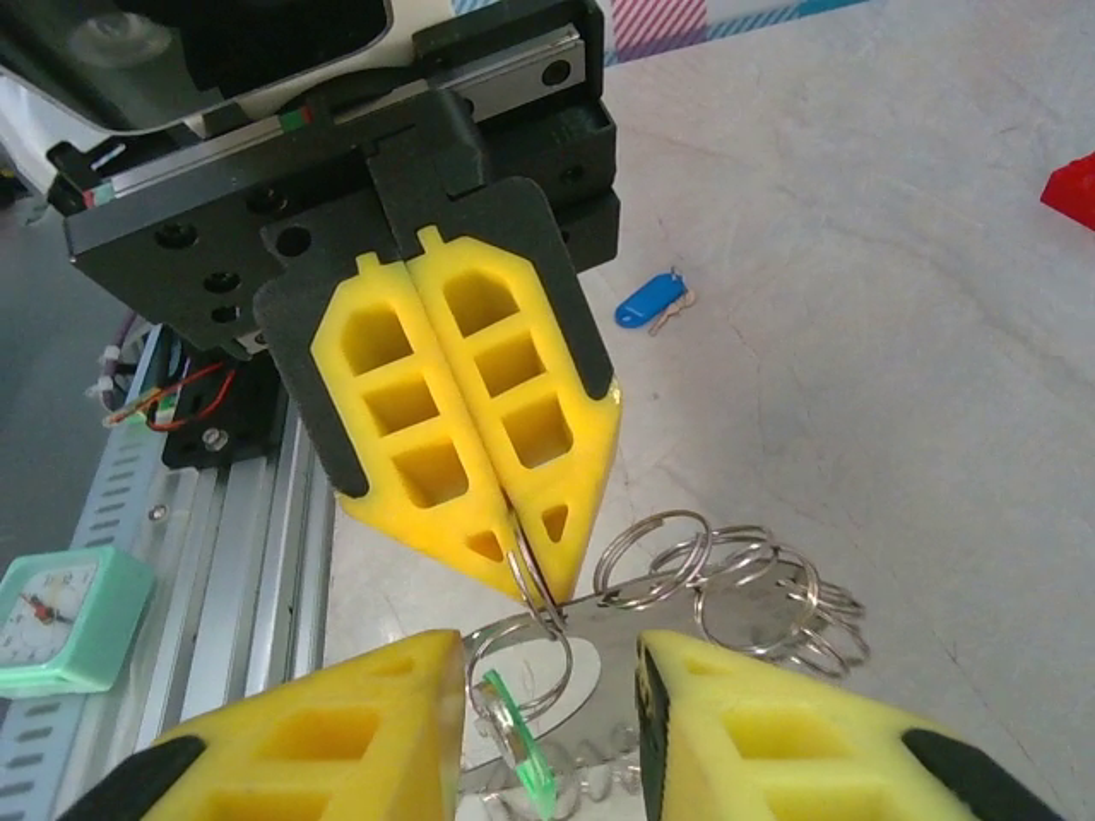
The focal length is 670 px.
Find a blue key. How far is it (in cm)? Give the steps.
Location: (662, 289)
Endpoints: (619, 326), (680, 275)
Size in the image = √((680 - 619)² + (326 - 275)²) = 80 px
Physical size ≈ 4.9 cm
Distance from the camera = focal length · physical size / size in the image = 670 · 4.9 / 80 = 41.0 cm
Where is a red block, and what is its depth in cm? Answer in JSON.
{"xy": [1058, 197], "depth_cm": 37.7}
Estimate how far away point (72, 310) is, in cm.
51.0
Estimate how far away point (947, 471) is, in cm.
29.7
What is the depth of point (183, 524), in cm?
36.2
